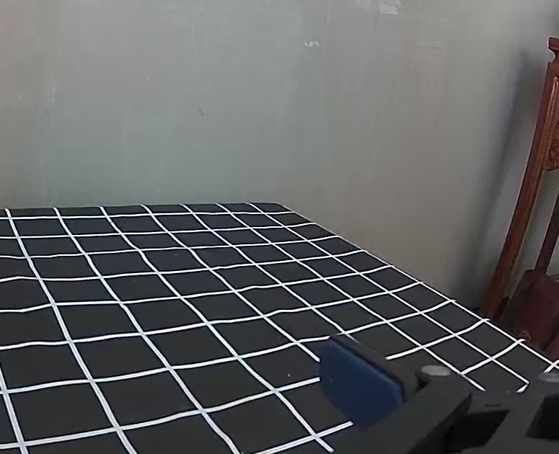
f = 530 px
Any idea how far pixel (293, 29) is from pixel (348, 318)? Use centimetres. I get 36.2 centimetres.
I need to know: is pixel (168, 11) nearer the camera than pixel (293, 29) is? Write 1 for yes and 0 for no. 1
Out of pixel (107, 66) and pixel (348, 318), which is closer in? Pixel (348, 318) is closest.
